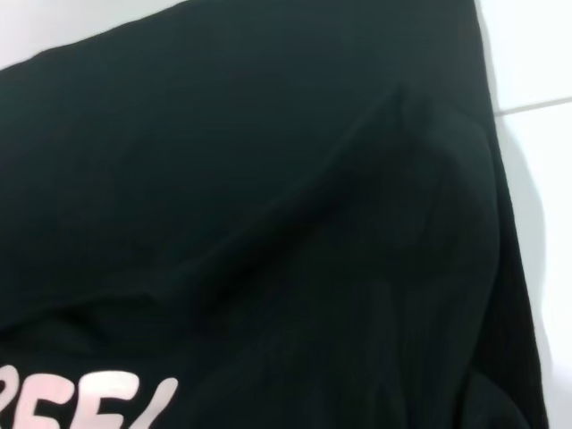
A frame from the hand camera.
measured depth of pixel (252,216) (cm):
30.3
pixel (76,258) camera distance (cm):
34.4
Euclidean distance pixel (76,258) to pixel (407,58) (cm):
24.4
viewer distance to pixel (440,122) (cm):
29.9
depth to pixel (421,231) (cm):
26.7
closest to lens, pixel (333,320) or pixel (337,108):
pixel (333,320)
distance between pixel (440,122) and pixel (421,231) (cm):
6.9
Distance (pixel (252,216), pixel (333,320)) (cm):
8.0
